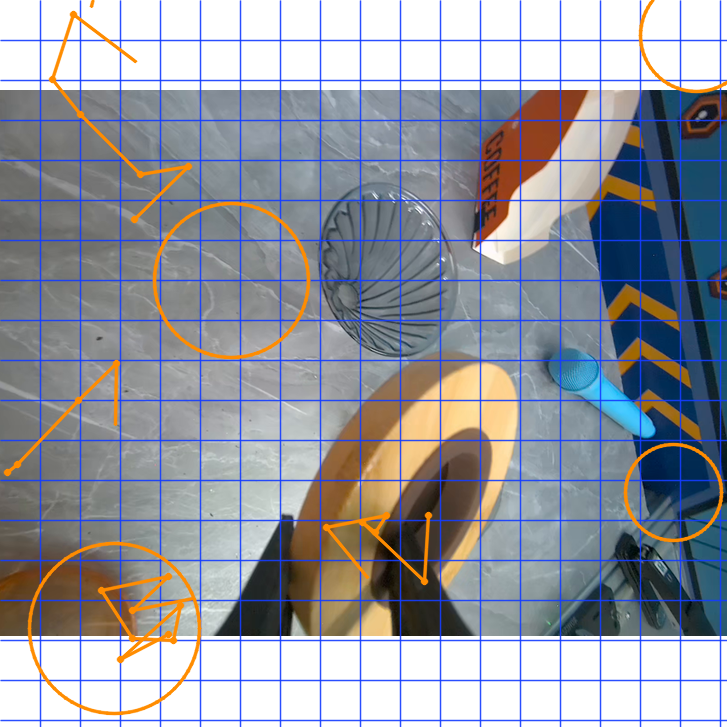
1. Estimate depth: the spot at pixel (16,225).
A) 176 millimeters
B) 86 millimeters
A
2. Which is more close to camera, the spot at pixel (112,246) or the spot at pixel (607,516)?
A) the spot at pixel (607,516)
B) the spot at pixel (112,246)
B
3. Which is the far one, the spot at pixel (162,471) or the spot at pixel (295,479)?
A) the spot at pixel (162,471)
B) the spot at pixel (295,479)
B
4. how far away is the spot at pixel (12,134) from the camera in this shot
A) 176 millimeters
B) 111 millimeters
A
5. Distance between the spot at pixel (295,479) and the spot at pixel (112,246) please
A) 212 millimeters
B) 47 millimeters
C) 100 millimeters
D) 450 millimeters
A
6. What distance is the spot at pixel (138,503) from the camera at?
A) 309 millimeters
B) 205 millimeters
B
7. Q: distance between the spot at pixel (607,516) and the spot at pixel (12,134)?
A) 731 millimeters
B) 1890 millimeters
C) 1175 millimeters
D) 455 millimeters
A
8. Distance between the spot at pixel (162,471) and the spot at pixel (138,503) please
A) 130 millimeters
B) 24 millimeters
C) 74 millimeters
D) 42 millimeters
B
